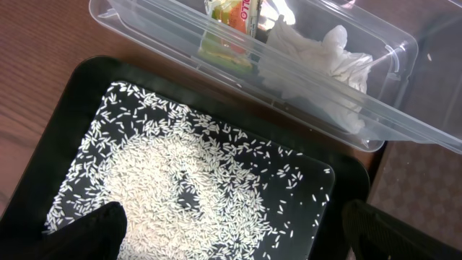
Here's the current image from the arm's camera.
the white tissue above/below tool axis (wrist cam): up 38 mm
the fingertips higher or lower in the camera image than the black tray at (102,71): lower
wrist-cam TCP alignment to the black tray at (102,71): left 117 mm, up 28 mm
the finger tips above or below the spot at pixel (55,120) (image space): below
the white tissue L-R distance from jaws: right 85 mm
